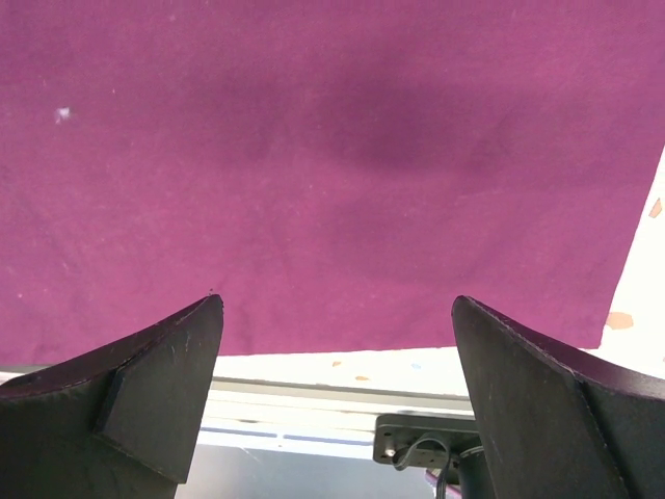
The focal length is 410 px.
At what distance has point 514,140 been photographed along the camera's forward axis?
17.4 centimetres

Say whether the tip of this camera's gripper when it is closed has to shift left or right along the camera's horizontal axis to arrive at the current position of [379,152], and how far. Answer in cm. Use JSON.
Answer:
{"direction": "right", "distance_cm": 1.9}

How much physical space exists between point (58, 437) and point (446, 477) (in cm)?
34.2

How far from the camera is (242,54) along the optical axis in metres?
0.162

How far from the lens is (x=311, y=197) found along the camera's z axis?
203 mm

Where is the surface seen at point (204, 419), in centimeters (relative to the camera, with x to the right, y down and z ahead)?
(-12.2, 14.6, 36.3)

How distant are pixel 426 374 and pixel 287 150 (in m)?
0.191

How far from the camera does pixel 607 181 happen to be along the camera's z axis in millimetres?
182

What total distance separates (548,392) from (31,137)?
0.773 feet

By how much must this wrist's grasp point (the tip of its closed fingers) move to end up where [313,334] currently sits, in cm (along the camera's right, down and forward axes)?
(-1.7, 3.4, 12.1)

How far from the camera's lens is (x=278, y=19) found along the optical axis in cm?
15.3

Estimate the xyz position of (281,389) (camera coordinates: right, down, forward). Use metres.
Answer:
(-0.047, 0.106, 0.323)

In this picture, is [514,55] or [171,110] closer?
[514,55]

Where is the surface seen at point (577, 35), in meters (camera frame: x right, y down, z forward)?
(0.086, -0.080, 0.147)

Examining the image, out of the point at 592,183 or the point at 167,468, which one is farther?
the point at 592,183

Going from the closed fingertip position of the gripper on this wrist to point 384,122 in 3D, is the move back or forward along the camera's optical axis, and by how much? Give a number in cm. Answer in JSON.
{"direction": "forward", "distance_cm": 2.5}

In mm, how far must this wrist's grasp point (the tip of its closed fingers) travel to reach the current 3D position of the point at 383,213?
71

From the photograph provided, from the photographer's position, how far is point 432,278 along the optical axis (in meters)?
0.229

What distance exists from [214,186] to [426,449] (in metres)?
0.277

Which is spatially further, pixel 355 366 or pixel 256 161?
pixel 355 366

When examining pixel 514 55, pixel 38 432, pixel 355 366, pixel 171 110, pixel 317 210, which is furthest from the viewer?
pixel 355 366

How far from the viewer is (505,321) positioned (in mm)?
113

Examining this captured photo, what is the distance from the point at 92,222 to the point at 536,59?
0.756 feet

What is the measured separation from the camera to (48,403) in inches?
2.39

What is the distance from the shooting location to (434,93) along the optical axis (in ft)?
0.542

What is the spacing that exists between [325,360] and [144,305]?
12.8 centimetres

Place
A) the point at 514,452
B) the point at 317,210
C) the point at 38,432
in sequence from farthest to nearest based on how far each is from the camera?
the point at 317,210, the point at 514,452, the point at 38,432
